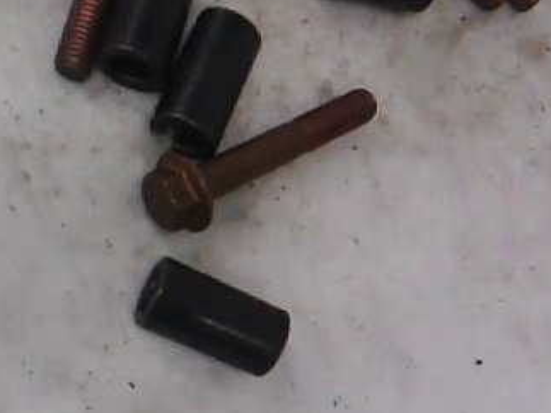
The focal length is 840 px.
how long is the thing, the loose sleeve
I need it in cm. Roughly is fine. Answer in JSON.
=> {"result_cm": 4}
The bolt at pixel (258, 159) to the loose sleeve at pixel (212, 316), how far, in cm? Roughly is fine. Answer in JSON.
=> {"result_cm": 5}
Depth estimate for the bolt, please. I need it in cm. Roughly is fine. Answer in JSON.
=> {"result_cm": 21}
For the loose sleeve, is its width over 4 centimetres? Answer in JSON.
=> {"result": false}
